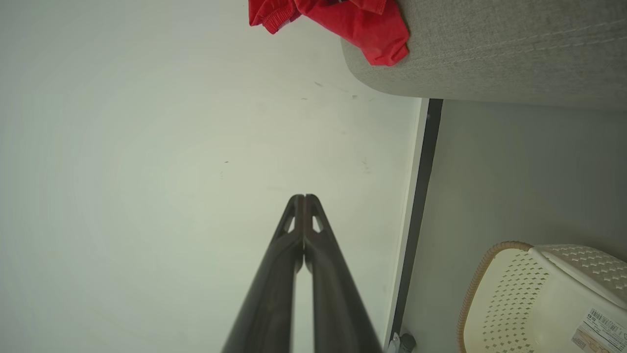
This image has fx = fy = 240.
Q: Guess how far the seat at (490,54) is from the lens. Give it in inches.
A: approx. 6.2 inches
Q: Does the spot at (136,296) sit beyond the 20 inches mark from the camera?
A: yes
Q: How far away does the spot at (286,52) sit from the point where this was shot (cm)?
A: approx. 53.3 centimetres
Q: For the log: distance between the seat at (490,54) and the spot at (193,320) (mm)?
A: approx. 1066 millimetres
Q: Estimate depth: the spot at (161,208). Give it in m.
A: approx. 0.651 metres
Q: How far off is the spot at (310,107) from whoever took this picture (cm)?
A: approx. 59.2 centimetres
